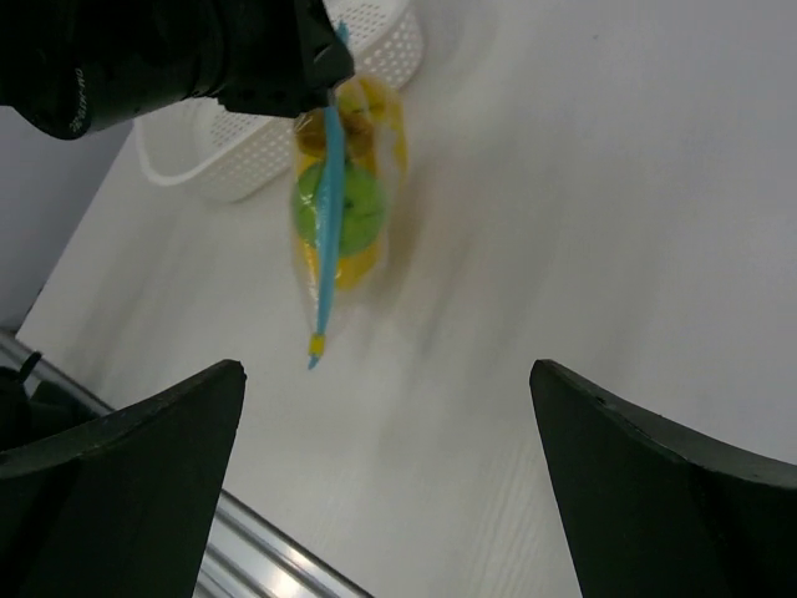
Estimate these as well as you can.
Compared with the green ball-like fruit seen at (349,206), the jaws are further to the right in the image.
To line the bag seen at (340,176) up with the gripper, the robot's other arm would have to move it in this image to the right.
